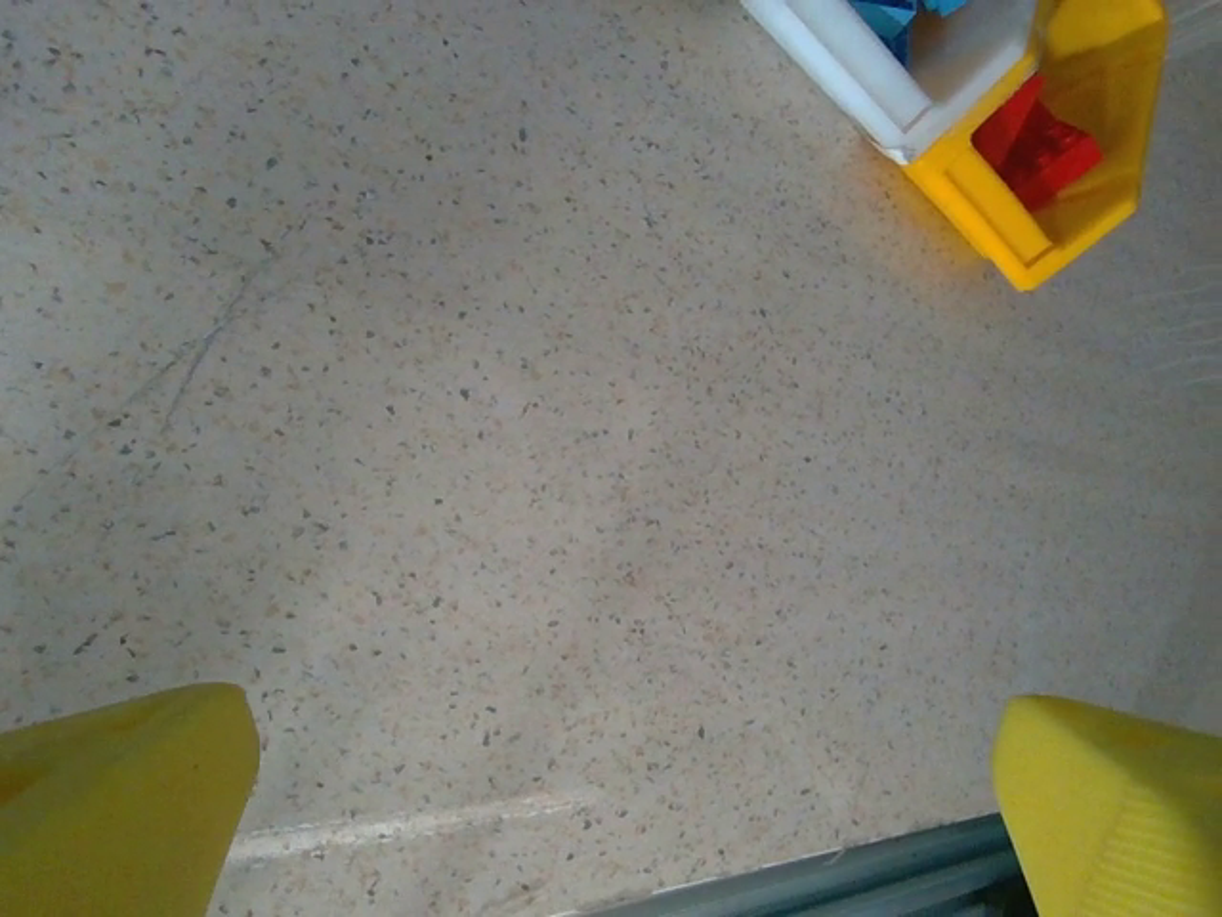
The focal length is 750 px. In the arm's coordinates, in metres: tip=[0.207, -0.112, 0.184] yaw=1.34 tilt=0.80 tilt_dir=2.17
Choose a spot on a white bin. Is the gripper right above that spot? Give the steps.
White bin: pixel (841, 58)
Spot straight below the gripper: (314, 600)
Gap right in the image ≈ 0.210 m
Gap up in the image ≈ 0.235 m
Image right, in the arm's axes = (cos(yaw), sin(yaw)) = (cos(1.34), sin(1.34)) = (0.229, 0.973)
Image up, in the arm's axes = (-sin(yaw), cos(yaw)) = (-0.973, 0.229)
Move = gap right × image right + gap up × image up = 0.210 × (0.229, 0.973) + 0.235 × (-0.973, 0.229) = (-0.181, 0.258) m
Target = tip + move = (0.207, -0.112) + (-0.181, 0.258) = (0.026, 0.146) m
Length of the move = √((-0.181)² + 0.258²) = 0.315 m
Lined up (within 0.02 m)? 0.315 ≥ 0.02, so no
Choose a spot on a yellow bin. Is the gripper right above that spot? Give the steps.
Yellow bin: pixel (991, 211)
Spot straight below the gripper: (314, 600)
Gap right in the image ≈ 0.328 m
Gap up in the image ≈ 0.190 m
Image right, in the arm's axes = (cos(yaw), sin(yaw)) = (cos(1.34), sin(1.34)) = (0.229, 0.973)
Image up, in the arm's axes = (-sin(yaw), cos(yaw)) = (-0.973, 0.229)
Move = gap right × image right + gap up × image up = 0.328 × (0.229, 0.973) + 0.190 × (-0.973, 0.229) = (-0.110, 0.363) m
Target = tip + move = (0.207, -0.112) + (-0.110, 0.363) = (0.097, 0.251) m
Length of the move = √((-0.110)² + 0.363²) = 0.379 m
Lined up (within 0.02 m)? 0.379 ≥ 0.02, so no
